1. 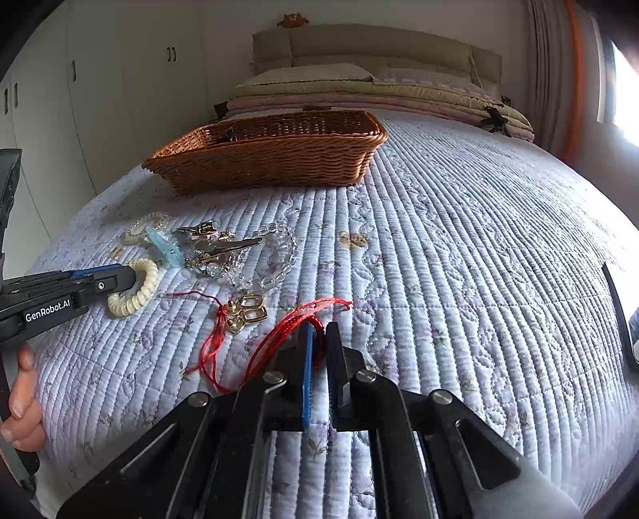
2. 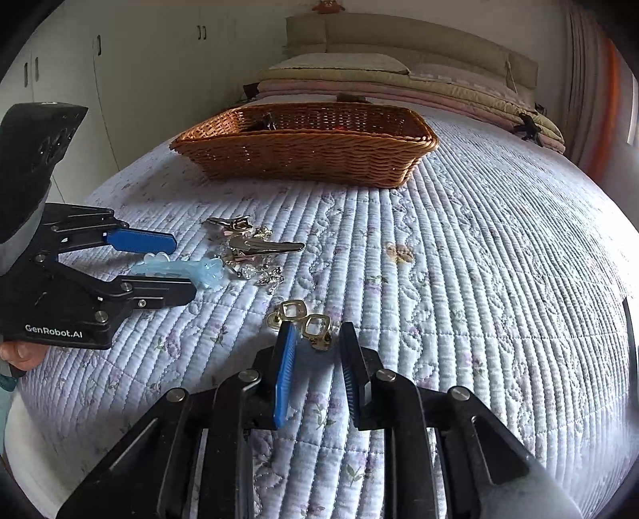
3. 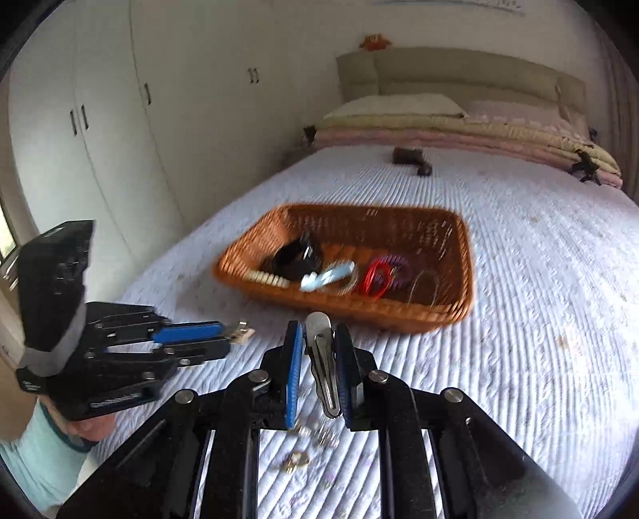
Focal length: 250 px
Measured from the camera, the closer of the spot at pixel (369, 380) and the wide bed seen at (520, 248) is the spot at pixel (369, 380).
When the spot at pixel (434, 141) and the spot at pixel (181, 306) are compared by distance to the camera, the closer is the spot at pixel (181, 306).
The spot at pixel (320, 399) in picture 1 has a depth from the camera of 100mm.
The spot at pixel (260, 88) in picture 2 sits 1035mm from the camera.
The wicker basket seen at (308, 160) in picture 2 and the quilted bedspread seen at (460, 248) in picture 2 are 160mm apart.
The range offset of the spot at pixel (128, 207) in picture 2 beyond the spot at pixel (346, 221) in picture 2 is 49mm.
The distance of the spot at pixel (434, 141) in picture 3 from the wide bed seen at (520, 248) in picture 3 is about 843mm.
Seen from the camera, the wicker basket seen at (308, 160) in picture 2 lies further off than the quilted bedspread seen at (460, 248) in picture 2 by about 50mm.
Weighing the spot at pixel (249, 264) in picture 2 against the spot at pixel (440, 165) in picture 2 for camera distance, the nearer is the spot at pixel (249, 264) in picture 2.
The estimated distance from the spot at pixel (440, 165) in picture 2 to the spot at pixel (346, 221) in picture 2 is 211mm.
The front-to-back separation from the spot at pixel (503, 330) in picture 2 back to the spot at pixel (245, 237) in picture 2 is 57mm.
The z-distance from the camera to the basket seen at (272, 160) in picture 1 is 232mm.
